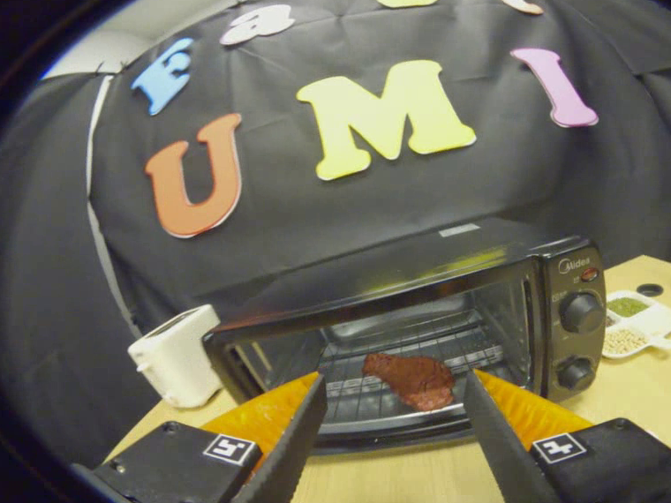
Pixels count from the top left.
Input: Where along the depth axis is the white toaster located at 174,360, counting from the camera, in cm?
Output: Approximately 40.7 centimeters.
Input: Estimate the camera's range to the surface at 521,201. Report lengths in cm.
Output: Around 50.7 centimeters.
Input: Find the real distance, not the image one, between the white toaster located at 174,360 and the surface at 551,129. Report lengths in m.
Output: roughly 0.961 meters
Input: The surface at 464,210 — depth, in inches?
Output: Estimated at 21.1 inches.
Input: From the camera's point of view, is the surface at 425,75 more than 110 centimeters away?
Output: no
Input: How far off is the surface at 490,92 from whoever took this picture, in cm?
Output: It's about 49.5 centimeters away.
